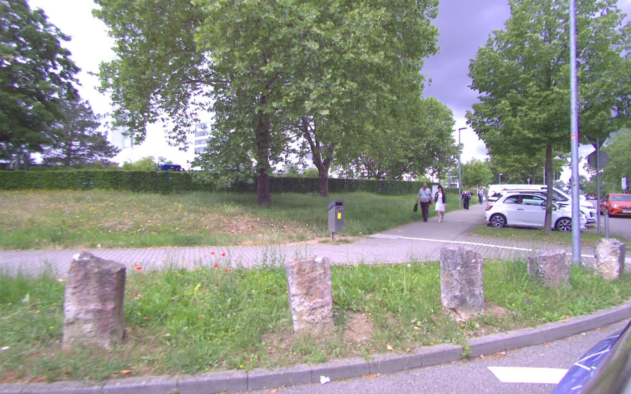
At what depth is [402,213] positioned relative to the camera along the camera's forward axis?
17808 mm

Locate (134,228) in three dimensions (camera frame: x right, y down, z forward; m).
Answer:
(-4.98, 0.83, 9.46)

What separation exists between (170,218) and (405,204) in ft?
41.3

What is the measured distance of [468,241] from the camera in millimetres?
10120

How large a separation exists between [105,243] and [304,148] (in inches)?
1035

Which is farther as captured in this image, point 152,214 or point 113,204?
point 113,204

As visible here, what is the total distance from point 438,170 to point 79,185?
3271cm

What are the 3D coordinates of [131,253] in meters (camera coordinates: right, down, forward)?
(-3.81, 1.12, 7.11)

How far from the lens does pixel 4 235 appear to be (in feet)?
25.2

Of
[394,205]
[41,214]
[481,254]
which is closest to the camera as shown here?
[481,254]

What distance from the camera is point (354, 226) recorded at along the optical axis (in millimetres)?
11810

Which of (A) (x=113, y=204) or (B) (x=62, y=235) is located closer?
(B) (x=62, y=235)

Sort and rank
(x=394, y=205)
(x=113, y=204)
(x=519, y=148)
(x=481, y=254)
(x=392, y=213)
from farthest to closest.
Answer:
(x=394, y=205)
(x=392, y=213)
(x=113, y=204)
(x=519, y=148)
(x=481, y=254)

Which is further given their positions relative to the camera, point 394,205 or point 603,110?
point 394,205

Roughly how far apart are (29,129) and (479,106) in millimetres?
25105

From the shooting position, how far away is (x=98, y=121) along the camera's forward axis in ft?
128

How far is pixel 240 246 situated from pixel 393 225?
7.30 metres

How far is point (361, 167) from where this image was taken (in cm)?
4914

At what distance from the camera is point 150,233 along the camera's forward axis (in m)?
8.87

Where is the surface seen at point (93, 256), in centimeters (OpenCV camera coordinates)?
(-428, 110, 662)

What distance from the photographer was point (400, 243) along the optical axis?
9477mm

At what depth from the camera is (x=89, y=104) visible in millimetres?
38818

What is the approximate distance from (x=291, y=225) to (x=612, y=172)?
281ft
